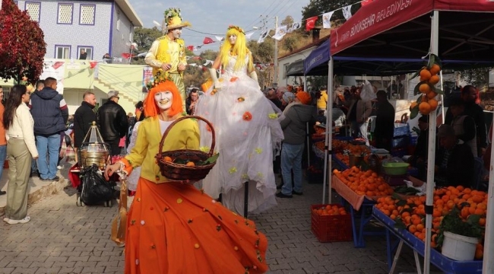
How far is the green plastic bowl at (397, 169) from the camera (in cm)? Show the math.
Edge pixels: (382, 167), (408, 167)
True span ~ 32.7 cm
Span in pixels = 408 - 382 = 26 px
Focal length ~ 430 px
Depth = focal length * true span / span in pixels = 430 * 32.7 / 26 = 540.8 cm
